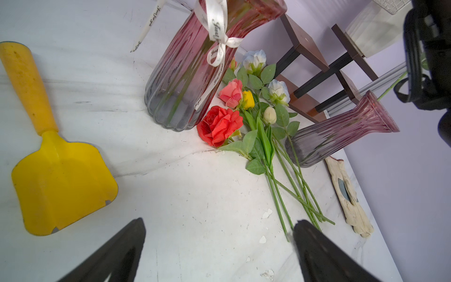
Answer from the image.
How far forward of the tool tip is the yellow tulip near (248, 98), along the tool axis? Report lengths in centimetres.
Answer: Approximately 33.0cm.
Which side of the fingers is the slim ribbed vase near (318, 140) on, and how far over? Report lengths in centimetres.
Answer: Should be 24.5cm to the right.
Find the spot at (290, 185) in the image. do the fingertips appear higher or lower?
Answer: The fingertips are lower in the image.
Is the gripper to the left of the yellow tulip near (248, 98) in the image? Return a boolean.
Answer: true
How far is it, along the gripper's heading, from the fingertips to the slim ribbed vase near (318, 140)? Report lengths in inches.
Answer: 11.5in from the fingertips.
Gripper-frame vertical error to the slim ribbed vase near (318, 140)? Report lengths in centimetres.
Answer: Move 9.5cm down.
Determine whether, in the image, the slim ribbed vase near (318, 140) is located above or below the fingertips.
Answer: The slim ribbed vase near (318, 140) appears above the fingertips in the image.
